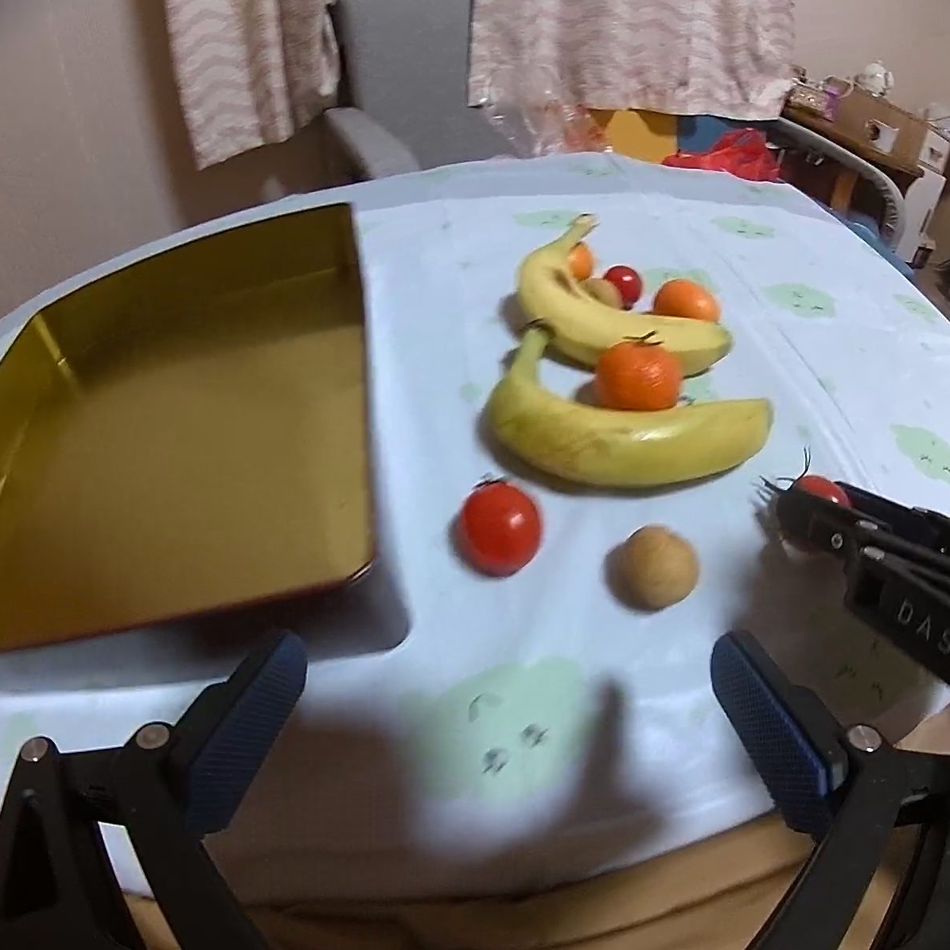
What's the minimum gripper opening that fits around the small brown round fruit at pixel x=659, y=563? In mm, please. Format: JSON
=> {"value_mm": 26}
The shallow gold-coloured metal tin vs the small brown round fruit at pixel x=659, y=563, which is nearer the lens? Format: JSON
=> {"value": "small brown round fruit"}
